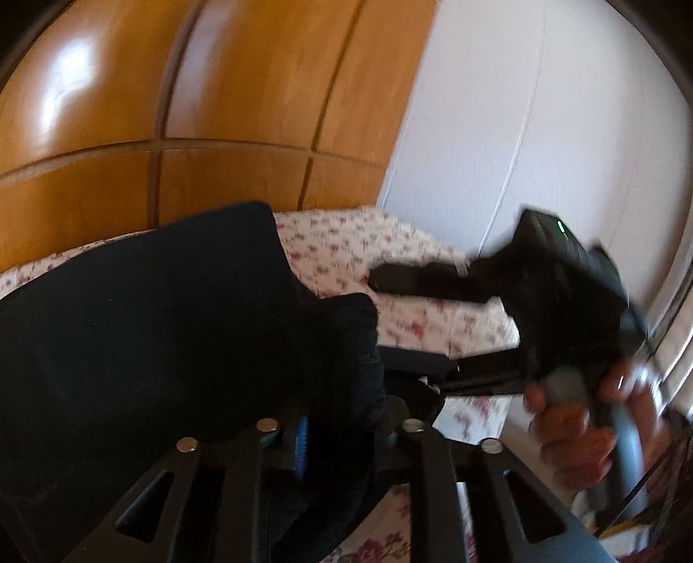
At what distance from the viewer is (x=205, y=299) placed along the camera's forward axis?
13.7cm

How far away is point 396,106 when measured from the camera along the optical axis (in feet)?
2.090

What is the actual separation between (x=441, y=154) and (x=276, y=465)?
88.2cm

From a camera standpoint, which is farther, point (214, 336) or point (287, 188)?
point (287, 188)

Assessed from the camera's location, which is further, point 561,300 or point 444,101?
point 444,101

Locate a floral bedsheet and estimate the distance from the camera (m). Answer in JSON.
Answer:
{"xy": [346, 256], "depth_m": 0.432}

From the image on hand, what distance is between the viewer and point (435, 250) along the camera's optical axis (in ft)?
1.938

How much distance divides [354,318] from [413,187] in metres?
0.836

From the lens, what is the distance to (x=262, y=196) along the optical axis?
1.728ft

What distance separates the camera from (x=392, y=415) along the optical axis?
0.082m

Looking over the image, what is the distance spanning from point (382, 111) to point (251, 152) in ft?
1.381

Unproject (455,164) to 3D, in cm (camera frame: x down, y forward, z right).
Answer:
(-41.8, 69.7, 35.3)

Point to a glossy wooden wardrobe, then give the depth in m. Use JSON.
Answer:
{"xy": [195, 108], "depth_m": 0.302}

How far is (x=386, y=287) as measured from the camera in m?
0.133

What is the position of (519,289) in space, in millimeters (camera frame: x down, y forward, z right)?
(-4, 106, 84)

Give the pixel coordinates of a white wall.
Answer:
(541, 129)

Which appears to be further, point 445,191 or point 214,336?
point 445,191

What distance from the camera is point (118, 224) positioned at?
31.0 centimetres

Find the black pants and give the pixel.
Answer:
(151, 328)

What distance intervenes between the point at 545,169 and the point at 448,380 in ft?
2.534

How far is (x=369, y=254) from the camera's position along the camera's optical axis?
461 mm
